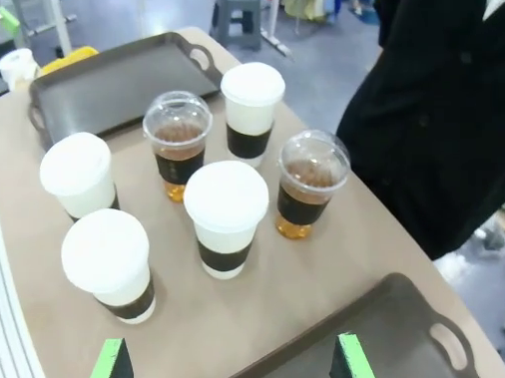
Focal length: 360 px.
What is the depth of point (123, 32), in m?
2.471
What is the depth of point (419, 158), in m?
0.515
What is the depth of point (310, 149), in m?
0.409
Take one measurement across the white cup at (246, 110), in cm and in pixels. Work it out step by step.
True size ~ 7.6 cm
Edges: (225, 104), (274, 120)
Apparent size = sqrt((274 - 225)**2 + (120 - 104)**2) = 52 px
